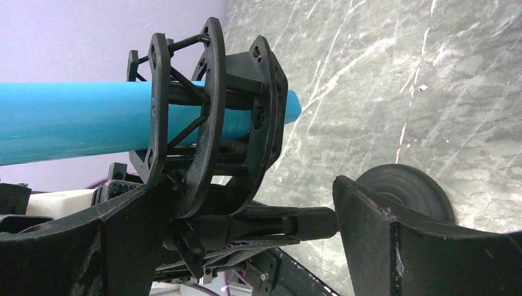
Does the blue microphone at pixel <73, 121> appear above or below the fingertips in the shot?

above

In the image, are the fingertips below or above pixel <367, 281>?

above

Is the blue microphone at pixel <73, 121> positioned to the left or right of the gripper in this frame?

left

